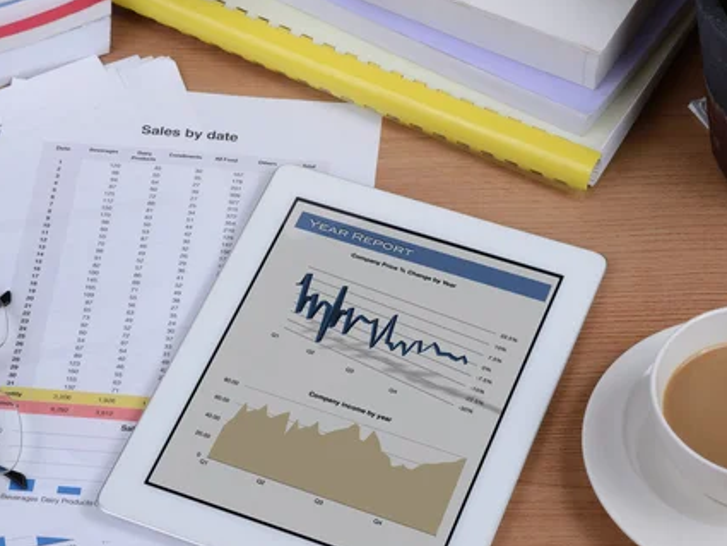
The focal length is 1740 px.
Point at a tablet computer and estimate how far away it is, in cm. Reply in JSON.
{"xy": [360, 394], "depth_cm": 89.4}
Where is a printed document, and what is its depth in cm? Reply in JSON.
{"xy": [129, 262], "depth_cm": 97.0}
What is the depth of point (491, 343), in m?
0.904
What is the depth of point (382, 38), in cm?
100.4
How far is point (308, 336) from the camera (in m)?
0.916
